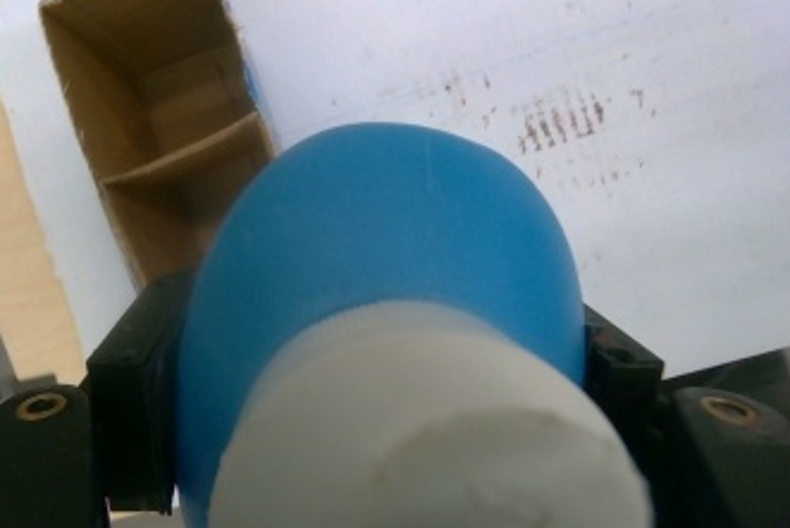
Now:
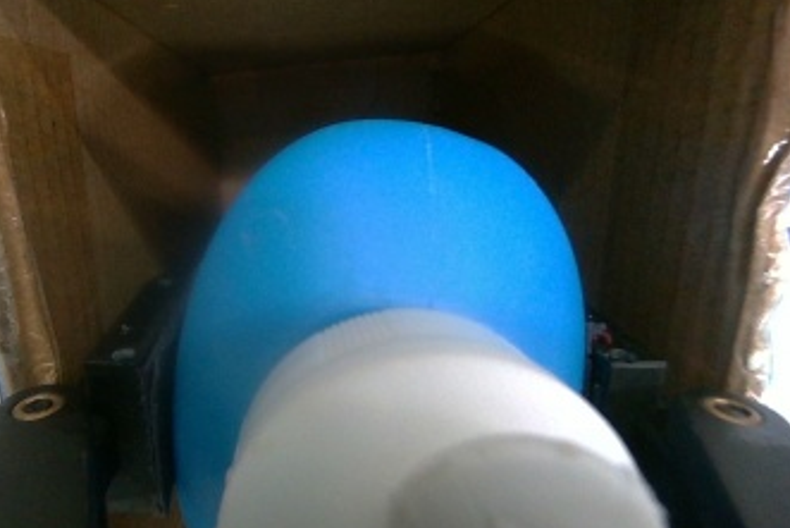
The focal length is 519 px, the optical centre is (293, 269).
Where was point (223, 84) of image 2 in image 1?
[182, 187]
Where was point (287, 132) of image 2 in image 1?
[218, 200]
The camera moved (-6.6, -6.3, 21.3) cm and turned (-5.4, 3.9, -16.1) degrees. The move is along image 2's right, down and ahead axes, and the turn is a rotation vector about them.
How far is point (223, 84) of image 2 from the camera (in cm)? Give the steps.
Match in image 1: (182, 187)
Lens distortion: small
Without the rotation = (182, 187) rotated by (5.4, -3.9, 16.1) degrees = (177, 101)
Parallax in x = 177 - 223 = -46 px
Pixels from centre = 177 - 293 = -116 px
Depth = (focal length * move right - pixels from centre * move ahead) / parallax = (519 * (-6.6) - (-116) * 21.3) / (-46) = (-3425.4 - (-2470.8)) / (-46) = -954.6 / (-46) = 20.8 cm
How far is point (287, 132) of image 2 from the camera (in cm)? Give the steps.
Match in image 1: (218, 200)
Lens distortion: small
Without the rotation = (218, 200) rotated by (5.4, -3.9, 16.1) degrees = (210, 125)
Parallax in x = 210 - 287 = -77 px
Pixels from centre = 210 - 293 = -83 px
Depth = (focal length * move right - pixels from centre * move ahead) / parallax = (519 * (-6.6) - (-83) * 21.3) / (-77) = (-3425.4 - (-1767.9)) / (-77) = -1657.5 / (-77) = 21.5 cm
